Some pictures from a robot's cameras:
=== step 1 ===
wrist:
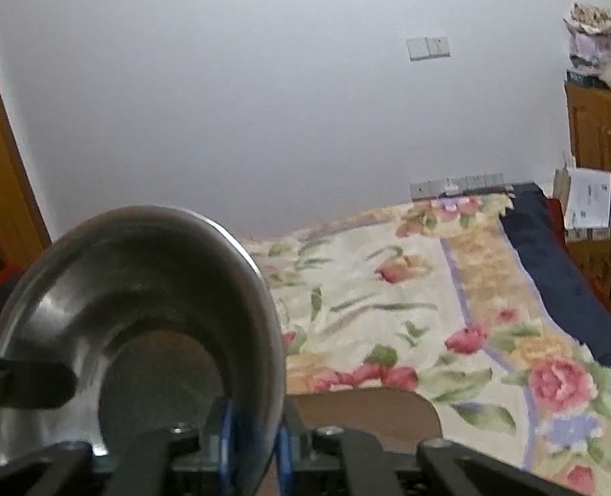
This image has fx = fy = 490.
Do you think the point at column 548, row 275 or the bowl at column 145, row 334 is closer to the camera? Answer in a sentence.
Of the point at column 548, row 275 and the bowl at column 145, row 334, the shallower in depth is the bowl at column 145, row 334.
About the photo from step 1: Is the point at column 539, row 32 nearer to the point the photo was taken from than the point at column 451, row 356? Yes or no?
no
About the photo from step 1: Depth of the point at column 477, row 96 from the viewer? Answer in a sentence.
The image puts the point at column 477, row 96 at a depth of 190.0 cm.
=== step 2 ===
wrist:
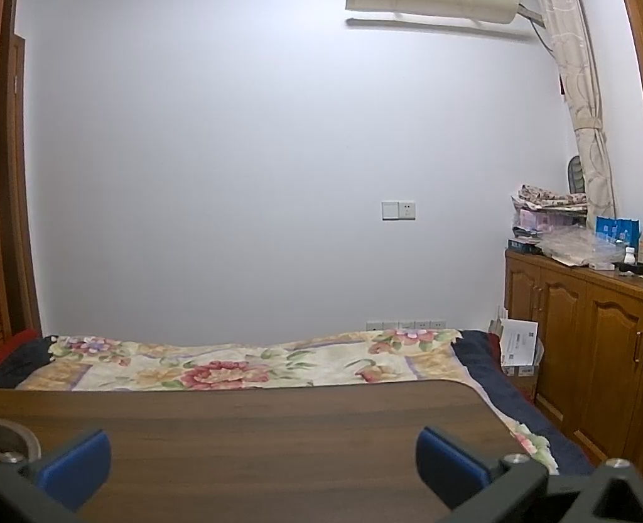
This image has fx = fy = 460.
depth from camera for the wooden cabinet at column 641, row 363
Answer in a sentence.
From the viewpoint of this photo, the wooden cabinet at column 641, row 363 is 119.5 cm away.
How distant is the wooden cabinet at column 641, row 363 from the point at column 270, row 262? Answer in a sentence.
The point at column 270, row 262 and the wooden cabinet at column 641, row 363 are 170.6 cm apart.
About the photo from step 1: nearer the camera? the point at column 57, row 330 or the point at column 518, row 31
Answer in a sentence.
Between the point at column 57, row 330 and the point at column 518, row 31, the one that comes first in depth is the point at column 57, row 330.
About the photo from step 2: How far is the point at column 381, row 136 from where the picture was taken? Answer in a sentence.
The camera is separated from the point at column 381, row 136 by 225.1 cm.
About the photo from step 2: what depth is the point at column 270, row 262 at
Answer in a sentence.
From the lens, the point at column 270, row 262 is about 229.4 cm away.
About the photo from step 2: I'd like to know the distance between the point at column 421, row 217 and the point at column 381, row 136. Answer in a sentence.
Between the point at column 421, row 217 and the point at column 381, row 136, the distance is 44.2 cm.
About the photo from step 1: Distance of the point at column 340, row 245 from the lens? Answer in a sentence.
By my estimate, the point at column 340, row 245 is 127.2 cm from the camera.
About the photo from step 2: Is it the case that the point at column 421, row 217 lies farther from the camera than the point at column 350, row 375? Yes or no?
yes
